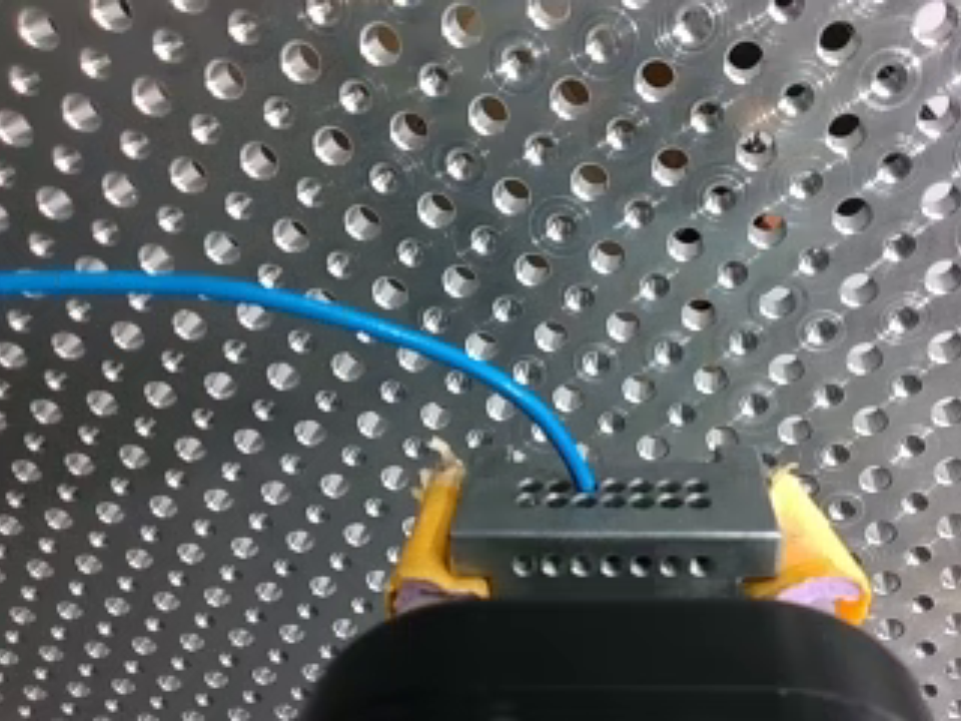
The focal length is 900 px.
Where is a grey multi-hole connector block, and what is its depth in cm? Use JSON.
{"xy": [671, 533], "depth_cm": 11.2}
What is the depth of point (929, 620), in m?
0.282
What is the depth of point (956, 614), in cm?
28.2
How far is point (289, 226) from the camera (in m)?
0.238
